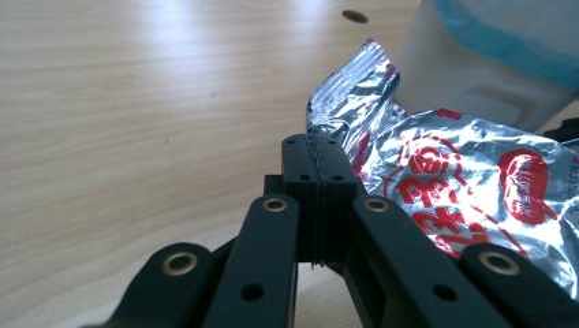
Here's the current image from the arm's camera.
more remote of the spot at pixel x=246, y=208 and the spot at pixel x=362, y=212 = the spot at pixel x=246, y=208
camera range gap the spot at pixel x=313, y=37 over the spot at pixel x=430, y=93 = 12.1 cm
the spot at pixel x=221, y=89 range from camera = 31.8 cm
